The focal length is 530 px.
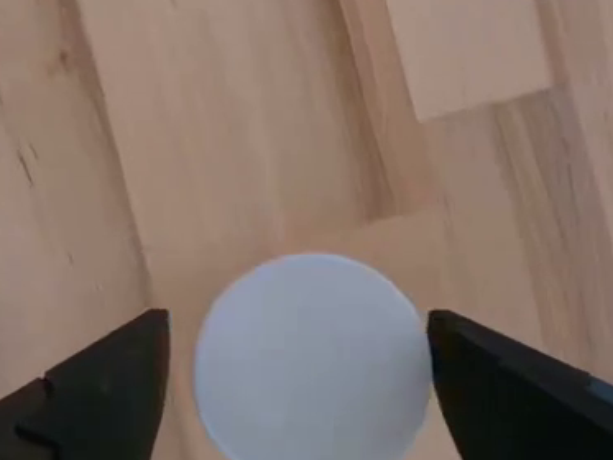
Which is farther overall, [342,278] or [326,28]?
[326,28]

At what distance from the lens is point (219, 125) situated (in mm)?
166

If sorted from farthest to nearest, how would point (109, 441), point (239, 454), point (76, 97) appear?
point (76, 97), point (239, 454), point (109, 441)

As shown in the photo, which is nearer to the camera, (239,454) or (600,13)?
(239,454)

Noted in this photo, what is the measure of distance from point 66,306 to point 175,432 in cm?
5.4

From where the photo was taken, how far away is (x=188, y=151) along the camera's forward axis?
16.6 cm

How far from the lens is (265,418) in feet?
0.304

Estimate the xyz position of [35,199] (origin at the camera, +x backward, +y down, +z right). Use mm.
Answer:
(-165, -10, -88)

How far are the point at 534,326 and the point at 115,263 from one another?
0.428ft

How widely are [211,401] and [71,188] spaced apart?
10.3cm

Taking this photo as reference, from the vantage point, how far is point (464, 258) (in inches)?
6.55

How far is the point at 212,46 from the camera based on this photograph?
165 mm

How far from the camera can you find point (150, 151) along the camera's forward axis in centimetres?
16.6

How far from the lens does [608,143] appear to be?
0.166m

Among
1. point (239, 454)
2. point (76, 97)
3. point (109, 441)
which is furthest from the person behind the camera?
point (76, 97)

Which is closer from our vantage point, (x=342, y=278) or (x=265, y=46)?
(x=342, y=278)

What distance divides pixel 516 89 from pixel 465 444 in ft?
0.369

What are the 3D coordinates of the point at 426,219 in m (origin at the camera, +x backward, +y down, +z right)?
(-0.166, -0.003, 0.036)

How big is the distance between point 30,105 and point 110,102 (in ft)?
0.089

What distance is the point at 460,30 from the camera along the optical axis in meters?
0.166

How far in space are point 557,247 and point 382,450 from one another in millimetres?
101

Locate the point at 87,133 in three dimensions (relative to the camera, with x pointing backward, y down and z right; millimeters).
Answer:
(-165, -31, -70)

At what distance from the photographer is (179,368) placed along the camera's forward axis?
16.6 cm
